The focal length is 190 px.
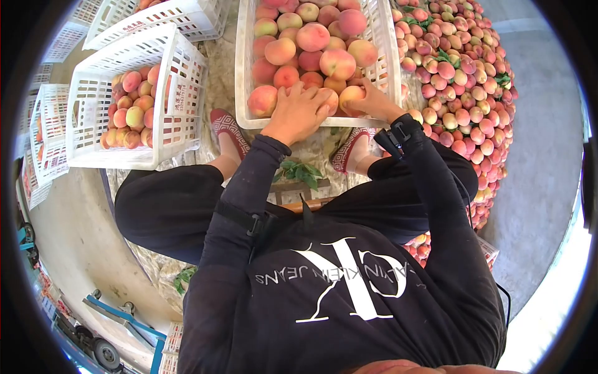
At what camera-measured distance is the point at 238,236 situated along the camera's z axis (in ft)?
0.859

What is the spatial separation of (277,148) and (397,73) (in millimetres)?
325

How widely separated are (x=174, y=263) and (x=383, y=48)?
1130mm

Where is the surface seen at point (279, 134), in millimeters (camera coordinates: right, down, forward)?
(-39, -78, 288)

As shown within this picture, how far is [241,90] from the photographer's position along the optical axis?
31.6 cm

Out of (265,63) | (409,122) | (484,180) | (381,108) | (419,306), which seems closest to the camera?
(419,306)

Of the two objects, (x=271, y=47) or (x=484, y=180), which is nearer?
(x=271, y=47)

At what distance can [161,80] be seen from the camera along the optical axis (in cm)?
26.8

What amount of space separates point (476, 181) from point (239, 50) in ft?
1.929

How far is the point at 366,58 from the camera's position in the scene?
1.200 feet

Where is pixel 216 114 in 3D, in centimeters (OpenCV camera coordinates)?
(-28.2, -22.5, 53.3)

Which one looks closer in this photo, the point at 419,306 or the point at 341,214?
the point at 419,306

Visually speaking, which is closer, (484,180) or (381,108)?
(381,108)

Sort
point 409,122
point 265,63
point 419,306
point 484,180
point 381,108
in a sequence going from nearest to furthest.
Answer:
point 419,306
point 409,122
point 381,108
point 265,63
point 484,180

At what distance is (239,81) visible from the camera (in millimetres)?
309

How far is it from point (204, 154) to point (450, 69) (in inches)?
38.66

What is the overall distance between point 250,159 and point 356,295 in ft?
0.775

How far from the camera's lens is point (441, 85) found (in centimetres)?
54.6

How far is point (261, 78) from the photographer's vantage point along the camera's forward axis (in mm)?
415

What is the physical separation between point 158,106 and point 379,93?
458 millimetres

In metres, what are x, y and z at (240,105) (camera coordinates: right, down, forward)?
(-0.120, -0.149, 0.324)

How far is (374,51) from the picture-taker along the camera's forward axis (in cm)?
35.8

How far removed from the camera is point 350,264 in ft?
0.756
